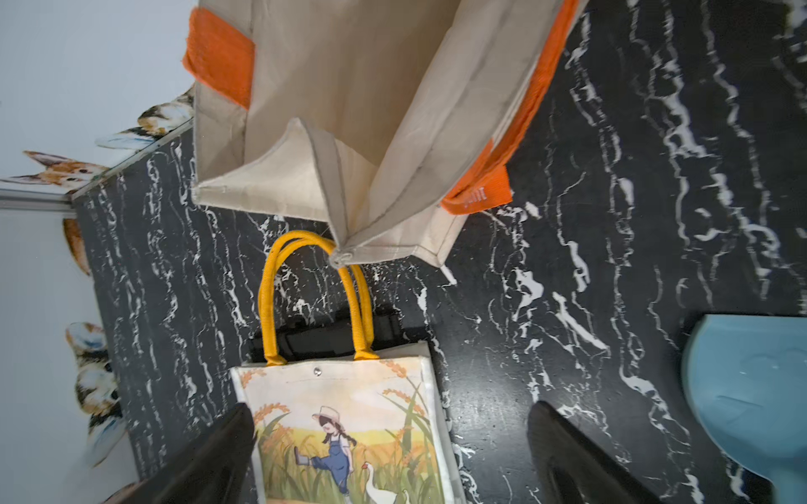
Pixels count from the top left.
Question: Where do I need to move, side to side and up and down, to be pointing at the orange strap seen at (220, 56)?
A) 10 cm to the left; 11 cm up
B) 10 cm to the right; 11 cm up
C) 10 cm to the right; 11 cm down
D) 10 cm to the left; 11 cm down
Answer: A)

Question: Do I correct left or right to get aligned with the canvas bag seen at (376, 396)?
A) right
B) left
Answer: B)

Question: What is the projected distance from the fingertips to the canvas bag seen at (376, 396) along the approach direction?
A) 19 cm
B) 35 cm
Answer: A)

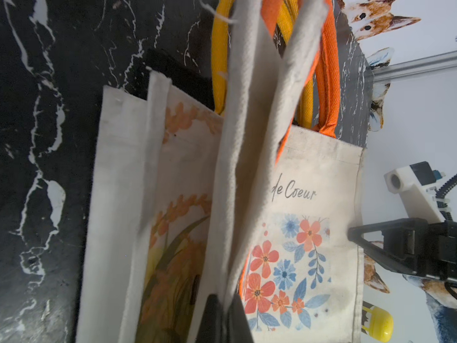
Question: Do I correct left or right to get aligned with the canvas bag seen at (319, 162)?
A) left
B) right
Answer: B)

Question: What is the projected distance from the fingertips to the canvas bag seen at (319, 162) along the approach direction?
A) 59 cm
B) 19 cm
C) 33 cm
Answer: B)

